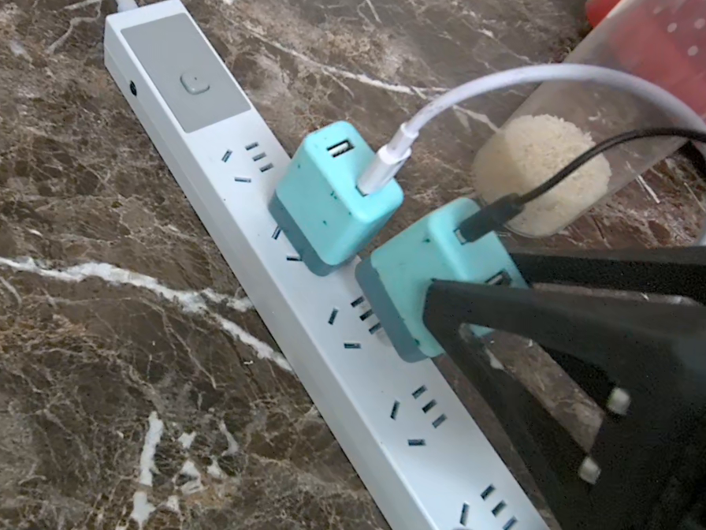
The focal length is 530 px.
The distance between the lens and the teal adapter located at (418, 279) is 18.8 cm.
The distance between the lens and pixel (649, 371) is 12.7 cm.
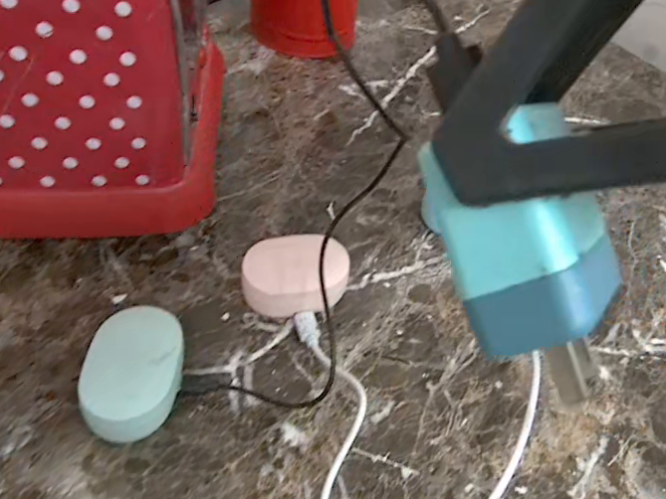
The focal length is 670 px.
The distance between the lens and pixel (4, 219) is 38.6 cm.
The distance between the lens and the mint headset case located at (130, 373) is 33.1 cm.
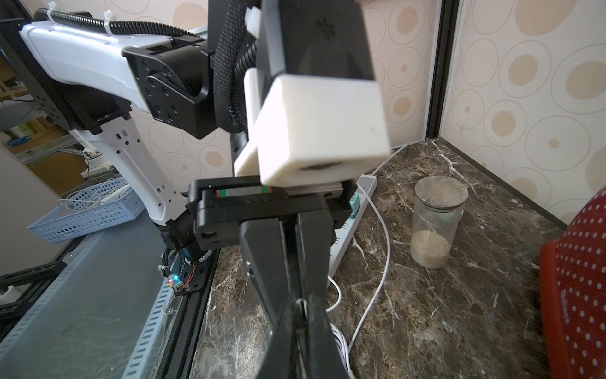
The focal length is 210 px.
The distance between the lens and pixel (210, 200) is 11.2 cm.
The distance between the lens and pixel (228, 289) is 46.1 cm.
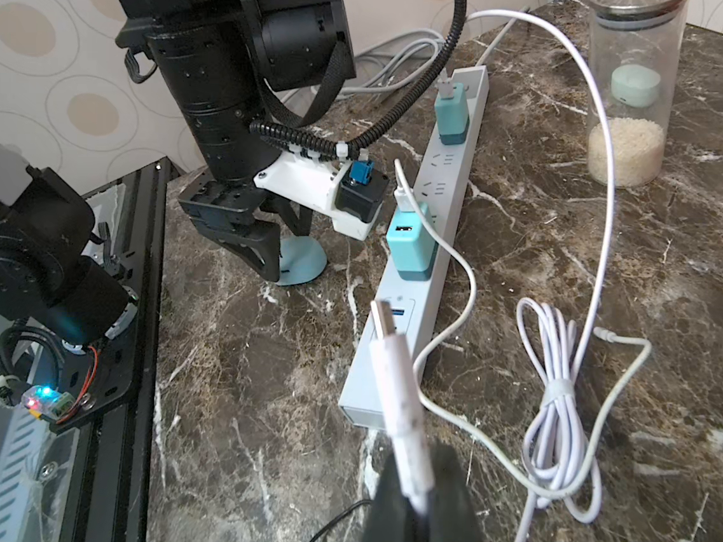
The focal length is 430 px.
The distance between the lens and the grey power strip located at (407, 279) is 33.4 cm.
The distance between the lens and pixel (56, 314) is 41.4 cm.
